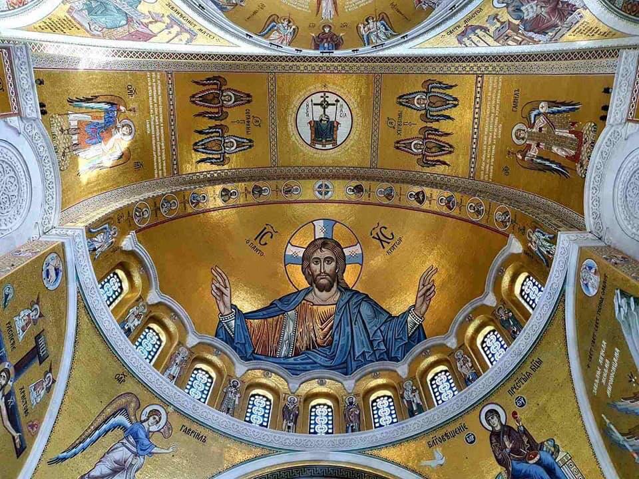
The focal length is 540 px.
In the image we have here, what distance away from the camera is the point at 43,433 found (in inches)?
436

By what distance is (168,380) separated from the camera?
13.8 meters

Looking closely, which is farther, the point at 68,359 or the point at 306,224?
the point at 306,224

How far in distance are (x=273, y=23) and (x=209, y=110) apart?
2760 millimetres

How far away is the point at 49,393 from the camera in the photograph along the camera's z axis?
11.2 m

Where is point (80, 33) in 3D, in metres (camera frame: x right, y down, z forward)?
(-5.01, -4.32, 11.35)

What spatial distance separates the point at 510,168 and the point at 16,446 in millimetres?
12600

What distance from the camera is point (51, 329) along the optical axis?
11070mm

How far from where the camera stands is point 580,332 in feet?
36.6

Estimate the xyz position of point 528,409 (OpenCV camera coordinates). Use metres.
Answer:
(4.88, 3.98, 12.65)

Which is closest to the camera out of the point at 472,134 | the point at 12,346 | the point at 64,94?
the point at 12,346

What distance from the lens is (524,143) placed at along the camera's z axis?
43.4 ft

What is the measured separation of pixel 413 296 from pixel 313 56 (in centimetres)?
724

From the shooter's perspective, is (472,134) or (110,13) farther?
(472,134)

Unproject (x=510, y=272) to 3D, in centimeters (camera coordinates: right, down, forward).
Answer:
(498, 86, 1407)

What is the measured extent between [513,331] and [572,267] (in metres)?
3.14

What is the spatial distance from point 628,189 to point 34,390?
483 inches

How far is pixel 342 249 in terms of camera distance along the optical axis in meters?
16.1

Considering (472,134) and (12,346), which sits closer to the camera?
(12,346)

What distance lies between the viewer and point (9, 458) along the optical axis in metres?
10.1

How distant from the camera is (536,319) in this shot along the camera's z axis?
12.5 m

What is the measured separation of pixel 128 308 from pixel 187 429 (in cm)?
345

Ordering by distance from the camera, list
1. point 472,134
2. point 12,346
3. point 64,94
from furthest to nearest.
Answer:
point 472,134
point 64,94
point 12,346
